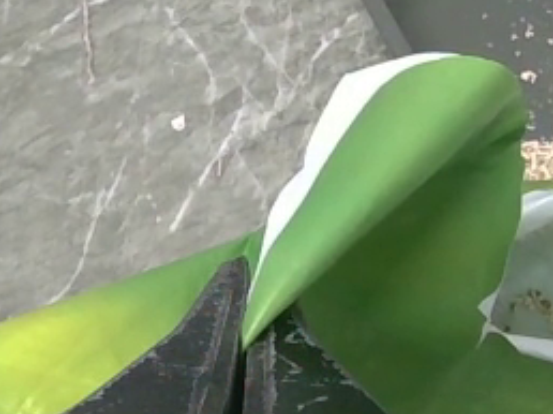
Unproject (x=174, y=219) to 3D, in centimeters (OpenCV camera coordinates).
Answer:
(-5.3, 0.7, 43.9)

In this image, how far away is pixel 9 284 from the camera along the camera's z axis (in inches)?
17.19

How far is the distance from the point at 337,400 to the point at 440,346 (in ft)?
0.265

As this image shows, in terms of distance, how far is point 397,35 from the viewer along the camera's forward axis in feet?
1.298

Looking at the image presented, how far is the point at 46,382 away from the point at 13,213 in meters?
0.316

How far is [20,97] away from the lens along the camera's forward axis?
501 mm

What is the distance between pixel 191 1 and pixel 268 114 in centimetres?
10.6

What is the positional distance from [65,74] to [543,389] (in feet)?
1.289

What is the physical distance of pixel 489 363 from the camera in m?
0.171

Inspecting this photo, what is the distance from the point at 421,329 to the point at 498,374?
0.082 feet

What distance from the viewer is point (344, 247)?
124 mm

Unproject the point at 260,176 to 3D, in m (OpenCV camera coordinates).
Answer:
(-0.008, -0.016, 0.442)

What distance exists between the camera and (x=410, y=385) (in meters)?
0.167

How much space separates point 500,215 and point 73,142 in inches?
14.25

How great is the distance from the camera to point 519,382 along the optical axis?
0.575ft

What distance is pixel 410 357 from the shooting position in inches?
6.42

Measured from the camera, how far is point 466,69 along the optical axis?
0.130 metres

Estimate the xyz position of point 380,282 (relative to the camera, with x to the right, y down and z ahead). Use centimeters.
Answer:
(1.9, 1.3, 15.0)
